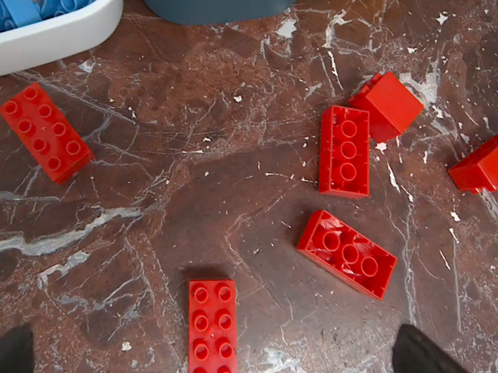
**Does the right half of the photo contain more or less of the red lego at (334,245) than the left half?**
more

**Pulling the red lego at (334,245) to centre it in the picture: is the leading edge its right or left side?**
left

